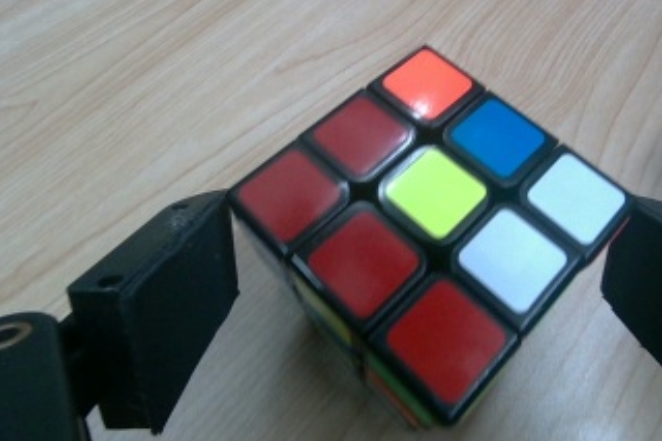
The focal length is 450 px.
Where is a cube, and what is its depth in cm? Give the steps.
Pixel: (427, 228)
Edge pixels: (325, 117), (534, 326)
Apparent size = sqrt((534 - 325)^2 + (326 - 117)^2) = 296 px
Real size: about 5.2 cm
Distance = focal length * real size / apparent size = 450 * 5.2 / 296 = 7.9 cm
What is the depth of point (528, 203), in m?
0.082
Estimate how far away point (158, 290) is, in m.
0.067
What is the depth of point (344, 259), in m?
0.077
